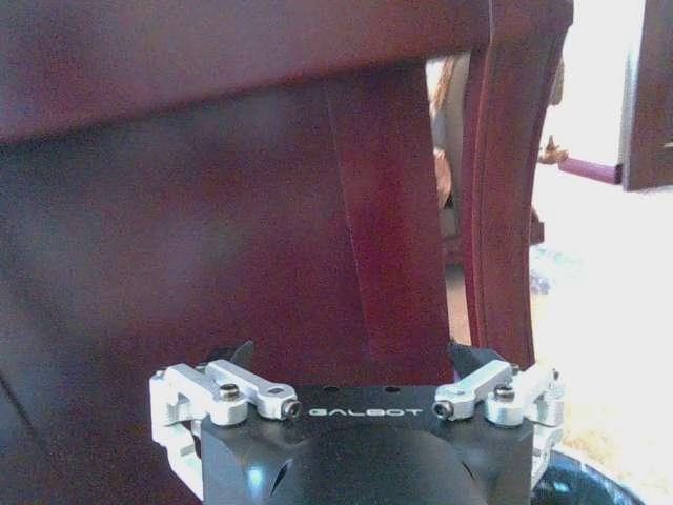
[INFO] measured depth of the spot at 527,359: 0.473 m
